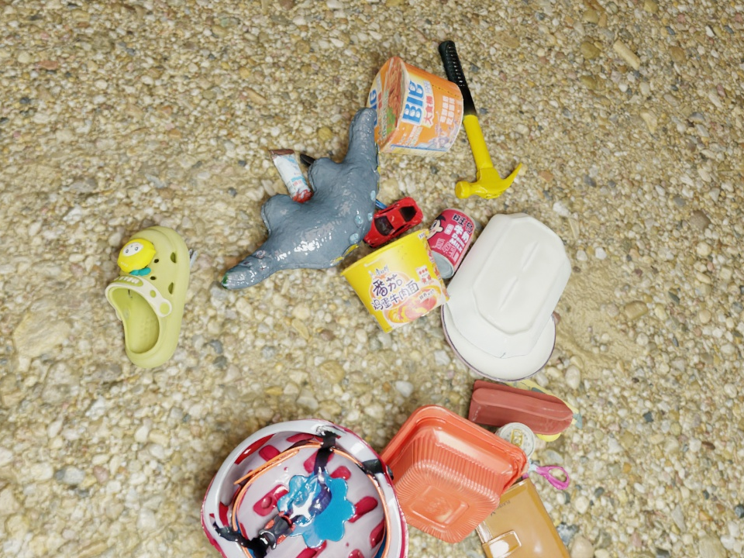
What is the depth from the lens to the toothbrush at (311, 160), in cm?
111.2
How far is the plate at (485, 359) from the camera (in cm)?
108.8
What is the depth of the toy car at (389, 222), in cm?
109.6
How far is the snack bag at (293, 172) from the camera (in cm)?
107.6
